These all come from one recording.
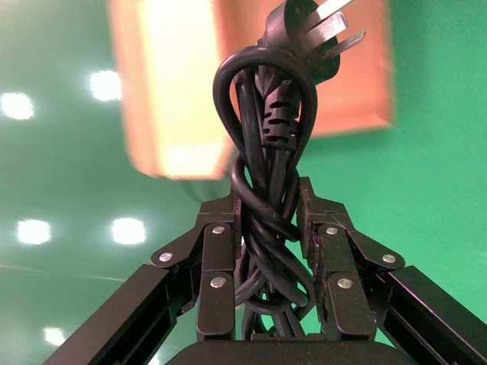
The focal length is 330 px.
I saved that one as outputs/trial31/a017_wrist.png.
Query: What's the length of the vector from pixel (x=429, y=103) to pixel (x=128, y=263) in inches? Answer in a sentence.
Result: The 3D distance between pixel (x=429, y=103) and pixel (x=128, y=263) comes to 20.5 inches.
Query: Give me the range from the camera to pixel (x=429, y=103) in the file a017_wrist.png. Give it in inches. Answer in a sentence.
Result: The range from the camera to pixel (x=429, y=103) in the file a017_wrist.png is 14.8 inches.
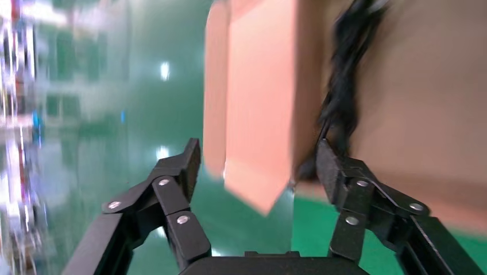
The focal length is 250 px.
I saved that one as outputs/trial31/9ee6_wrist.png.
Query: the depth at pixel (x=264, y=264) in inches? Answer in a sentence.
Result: The range from the camera to pixel (x=264, y=264) is 2.8 inches.
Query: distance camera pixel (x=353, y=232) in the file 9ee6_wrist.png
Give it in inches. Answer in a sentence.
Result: The picture puts pixel (x=353, y=232) in the file 9ee6_wrist.png at a depth of 3.4 inches.
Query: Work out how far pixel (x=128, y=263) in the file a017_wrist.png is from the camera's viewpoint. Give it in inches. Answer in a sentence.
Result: The range from the camera to pixel (x=128, y=263) in the file a017_wrist.png is 23.0 inches.
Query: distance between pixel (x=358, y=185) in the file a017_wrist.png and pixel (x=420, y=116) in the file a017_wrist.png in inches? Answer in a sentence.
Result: The real-world distance between pixel (x=358, y=185) in the file a017_wrist.png and pixel (x=420, y=116) in the file a017_wrist.png is approximately 4.3 inches.
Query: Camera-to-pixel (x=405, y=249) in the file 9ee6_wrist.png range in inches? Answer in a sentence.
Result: The distance between the lens and pixel (x=405, y=249) in the file 9ee6_wrist.png is 3.9 inches.
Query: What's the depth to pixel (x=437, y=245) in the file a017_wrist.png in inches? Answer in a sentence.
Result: Along the camera's viewing axis, pixel (x=437, y=245) in the file a017_wrist.png is 15.5 inches out.
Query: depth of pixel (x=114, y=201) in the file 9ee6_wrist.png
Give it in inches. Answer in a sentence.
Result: Pixel (x=114, y=201) in the file 9ee6_wrist.png has a depth from the camera of 4.1 inches.
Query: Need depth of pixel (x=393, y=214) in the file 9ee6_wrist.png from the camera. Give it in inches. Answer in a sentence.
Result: The depth of pixel (x=393, y=214) in the file 9ee6_wrist.png is 4.0 inches.
